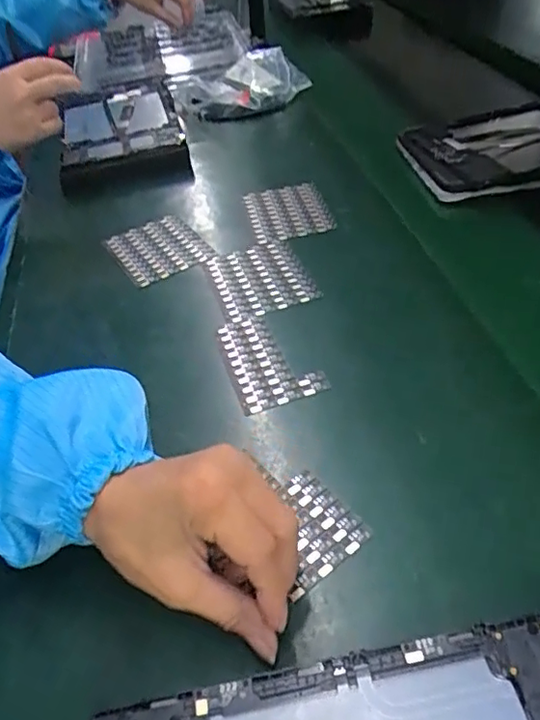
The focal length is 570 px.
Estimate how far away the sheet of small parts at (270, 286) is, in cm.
52.5
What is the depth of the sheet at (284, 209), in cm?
61.3
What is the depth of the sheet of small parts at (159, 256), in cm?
57.8
